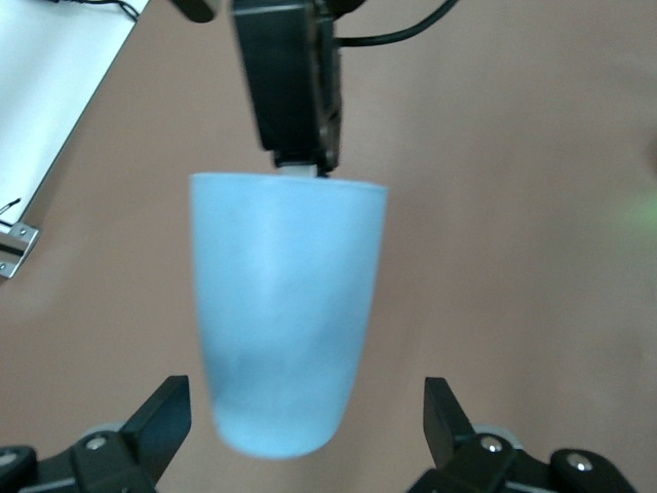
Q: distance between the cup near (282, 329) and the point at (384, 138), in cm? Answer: 53.2 cm
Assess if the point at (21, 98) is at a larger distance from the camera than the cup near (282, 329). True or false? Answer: True
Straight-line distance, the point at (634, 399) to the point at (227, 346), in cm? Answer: 64.4 cm
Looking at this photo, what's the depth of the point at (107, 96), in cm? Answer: 65.7 cm
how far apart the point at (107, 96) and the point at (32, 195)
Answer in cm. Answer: 20.0 cm
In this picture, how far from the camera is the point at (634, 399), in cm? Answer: 57.2 cm
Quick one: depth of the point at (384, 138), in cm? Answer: 65.4 cm
